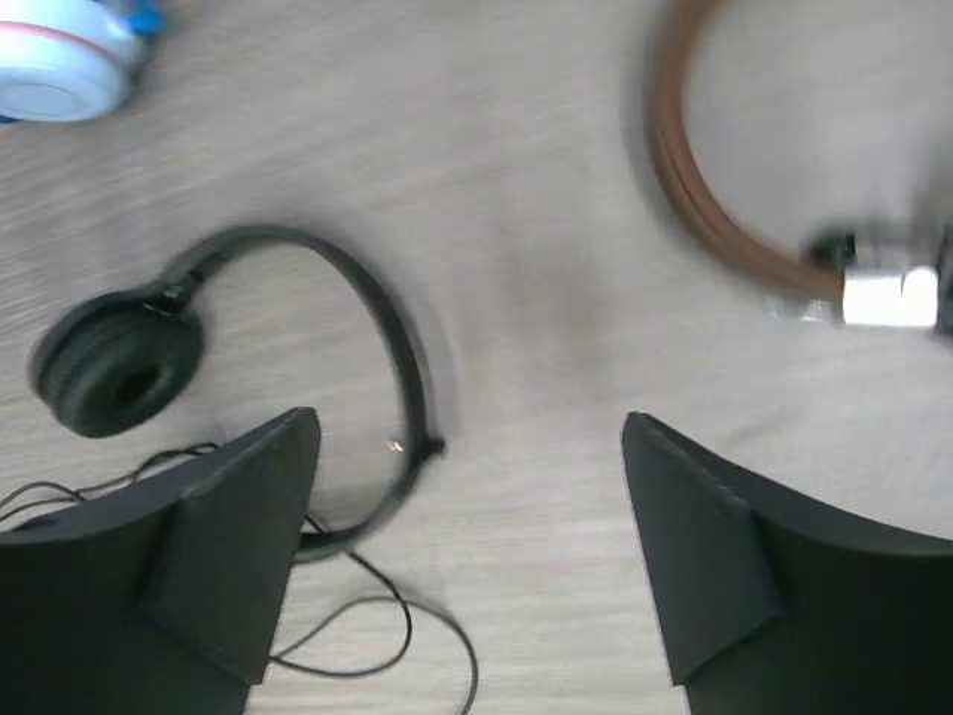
1. For a person standing where the camera is and facing the same way, which hand, left or right, is nearer to the brown headband @ [712, 227]?
right
2. If I put my fingers on the left side of the brown headband @ [712, 227], from the camera's view, are they between the brown headband @ [712, 227] and the black headset @ [110, 365]?
yes
3. If this photo were rotated 360 degrees, which side would the black headset @ [110, 365] be on, left or right?
left
